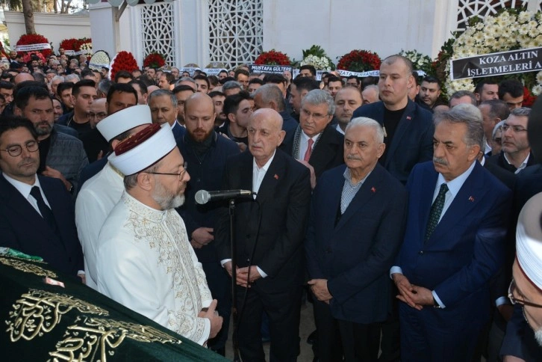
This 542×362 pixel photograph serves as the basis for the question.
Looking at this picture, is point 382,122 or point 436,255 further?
point 382,122

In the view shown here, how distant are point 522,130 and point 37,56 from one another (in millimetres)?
21012

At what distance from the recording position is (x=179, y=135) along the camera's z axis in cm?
528

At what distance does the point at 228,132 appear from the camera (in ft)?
21.3

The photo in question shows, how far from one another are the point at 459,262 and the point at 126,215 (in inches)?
86.8

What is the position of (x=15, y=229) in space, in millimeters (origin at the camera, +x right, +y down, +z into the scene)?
(-1647, 315, 3137)

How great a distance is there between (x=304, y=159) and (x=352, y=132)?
120 cm

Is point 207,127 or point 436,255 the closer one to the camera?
point 436,255

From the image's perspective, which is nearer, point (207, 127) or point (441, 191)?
point (441, 191)

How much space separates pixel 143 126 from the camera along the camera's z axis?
12.2 ft

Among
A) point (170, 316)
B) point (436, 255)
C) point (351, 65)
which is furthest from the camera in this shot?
point (351, 65)

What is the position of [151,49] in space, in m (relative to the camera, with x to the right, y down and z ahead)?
(-4.77, -5.21, 19.38)

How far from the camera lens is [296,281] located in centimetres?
396

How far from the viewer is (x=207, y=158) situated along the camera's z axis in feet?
14.7

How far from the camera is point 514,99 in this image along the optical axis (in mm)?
6020

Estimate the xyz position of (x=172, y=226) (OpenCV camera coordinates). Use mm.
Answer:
(-568, 259, 2797)

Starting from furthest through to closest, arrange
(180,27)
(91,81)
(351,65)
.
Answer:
(180,27), (351,65), (91,81)

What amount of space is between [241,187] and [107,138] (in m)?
1.13

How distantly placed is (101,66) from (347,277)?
13223 millimetres

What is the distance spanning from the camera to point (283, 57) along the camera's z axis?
13.7 meters

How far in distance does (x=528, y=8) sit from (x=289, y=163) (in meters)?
9.81

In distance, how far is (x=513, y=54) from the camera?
241 inches

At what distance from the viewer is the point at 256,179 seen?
12.9 ft
